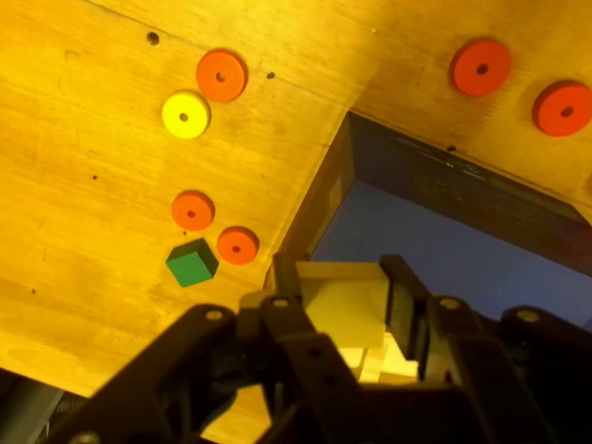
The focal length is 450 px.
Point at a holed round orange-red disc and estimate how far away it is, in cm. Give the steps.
Location: (221, 71)
Endpoints: (221, 49), (221, 102)
Size in pixels = 102 - 49 = 53 px
True size: about 3.6 cm
Distance = focal length * true size / size in pixels = 450 * 3.6 / 53 = 30.6 cm
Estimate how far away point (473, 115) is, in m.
0.322
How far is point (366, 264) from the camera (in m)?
0.165
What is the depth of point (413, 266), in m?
0.254
